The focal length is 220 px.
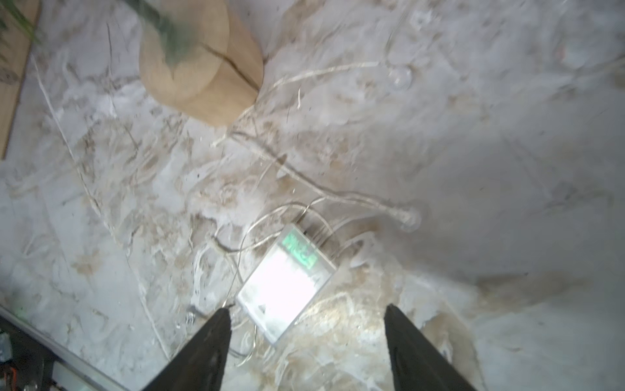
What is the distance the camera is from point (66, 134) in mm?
300

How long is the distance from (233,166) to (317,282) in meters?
0.13

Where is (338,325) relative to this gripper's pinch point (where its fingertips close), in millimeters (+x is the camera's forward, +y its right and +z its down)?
(79, 24, 47)

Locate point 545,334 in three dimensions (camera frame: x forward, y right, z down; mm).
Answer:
(135, 147, 81)

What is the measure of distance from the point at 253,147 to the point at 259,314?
0.14 m

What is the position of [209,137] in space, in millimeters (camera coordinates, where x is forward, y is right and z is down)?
(223, -100, -54)

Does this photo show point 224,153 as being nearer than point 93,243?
Yes

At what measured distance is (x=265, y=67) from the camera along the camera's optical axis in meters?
0.21

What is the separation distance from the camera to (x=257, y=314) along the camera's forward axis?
0.17m

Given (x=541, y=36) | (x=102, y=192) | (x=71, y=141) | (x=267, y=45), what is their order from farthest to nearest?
(x=71, y=141)
(x=102, y=192)
(x=267, y=45)
(x=541, y=36)

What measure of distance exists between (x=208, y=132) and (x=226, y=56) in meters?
0.08

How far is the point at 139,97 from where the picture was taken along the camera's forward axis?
25.8 cm

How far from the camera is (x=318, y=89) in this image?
0.620 ft

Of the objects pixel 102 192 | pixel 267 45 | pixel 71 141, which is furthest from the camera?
pixel 71 141

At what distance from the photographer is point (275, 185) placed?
197mm

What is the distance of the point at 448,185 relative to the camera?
0.508 feet

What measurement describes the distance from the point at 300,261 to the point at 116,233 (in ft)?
0.79

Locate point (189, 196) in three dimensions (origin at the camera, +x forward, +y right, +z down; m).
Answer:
(0.227, -0.122, 0.002)

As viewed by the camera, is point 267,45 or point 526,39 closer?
point 526,39

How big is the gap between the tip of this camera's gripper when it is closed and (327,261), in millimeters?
70

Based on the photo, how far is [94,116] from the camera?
0.28 metres

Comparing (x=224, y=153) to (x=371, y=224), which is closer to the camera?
(x=371, y=224)

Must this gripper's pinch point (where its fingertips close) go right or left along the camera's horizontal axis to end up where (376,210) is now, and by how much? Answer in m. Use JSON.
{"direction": "right", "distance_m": 0.052}

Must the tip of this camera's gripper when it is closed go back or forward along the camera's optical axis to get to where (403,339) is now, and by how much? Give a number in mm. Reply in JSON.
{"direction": "back", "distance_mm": 18}

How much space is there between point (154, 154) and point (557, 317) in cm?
36.1

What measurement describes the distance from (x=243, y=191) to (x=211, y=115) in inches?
2.74

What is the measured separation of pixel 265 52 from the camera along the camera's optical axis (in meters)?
0.21
